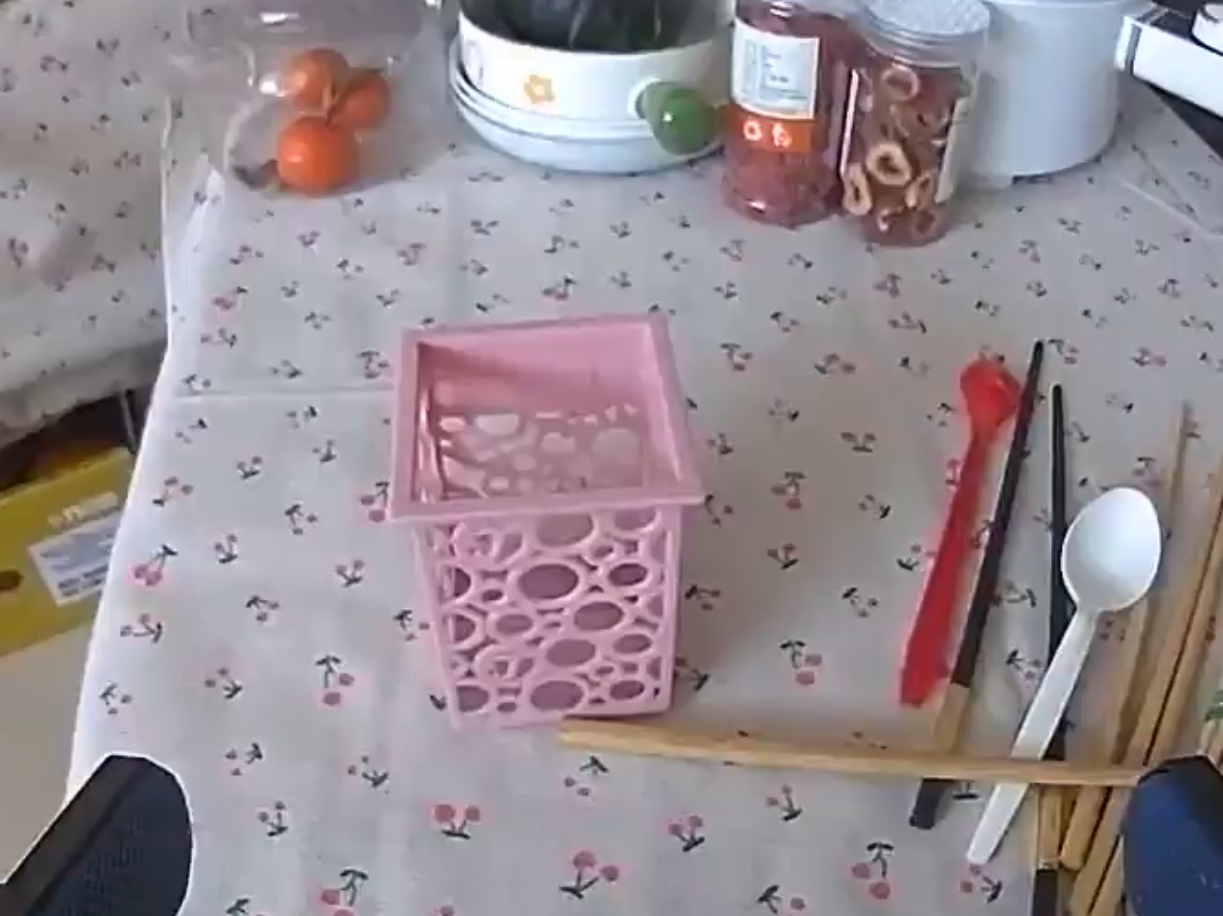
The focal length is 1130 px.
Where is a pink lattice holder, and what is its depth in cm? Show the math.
Position in the image: (539, 444)
Opposite edges: (531, 323), (560, 716)
Span in pixels = √((560 - 531)² + (716 - 323)²) = 394 px
Actual span ≈ 11.8 cm
Distance = focal length × actual span / span in pixels = 1130 × 11.8 / 394 = 33.8 cm
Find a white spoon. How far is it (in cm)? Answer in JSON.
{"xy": [1118, 535], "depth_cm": 39.0}
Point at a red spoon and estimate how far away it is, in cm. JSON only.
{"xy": [986, 387], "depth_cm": 45.9}
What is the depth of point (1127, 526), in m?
0.39
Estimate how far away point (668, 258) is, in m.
0.52
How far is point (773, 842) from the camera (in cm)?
31.3
